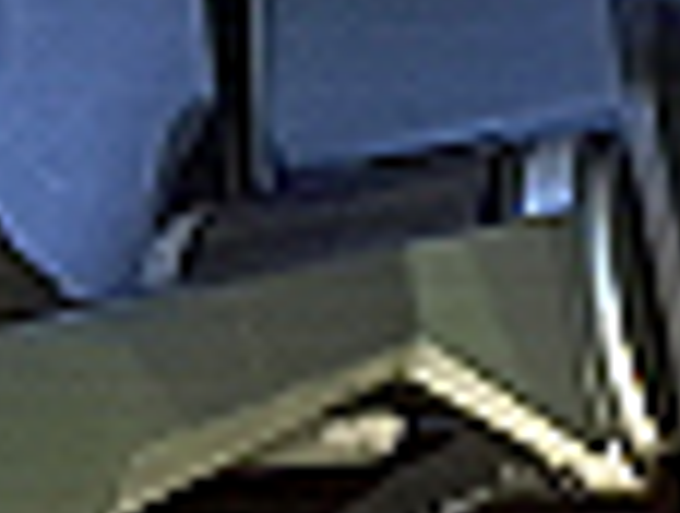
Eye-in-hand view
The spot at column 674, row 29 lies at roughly 38.6 centimetres from the camera.
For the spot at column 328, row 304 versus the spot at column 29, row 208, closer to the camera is the spot at column 328, row 304.
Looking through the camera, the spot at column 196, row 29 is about 50.5 centimetres away.
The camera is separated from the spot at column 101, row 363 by 16.9 centimetres.
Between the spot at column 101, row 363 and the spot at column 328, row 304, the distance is 7.2 centimetres.
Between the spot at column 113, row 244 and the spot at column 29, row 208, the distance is 5.7 centimetres.
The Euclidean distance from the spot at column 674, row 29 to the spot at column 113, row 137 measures 27.2 centimetres.
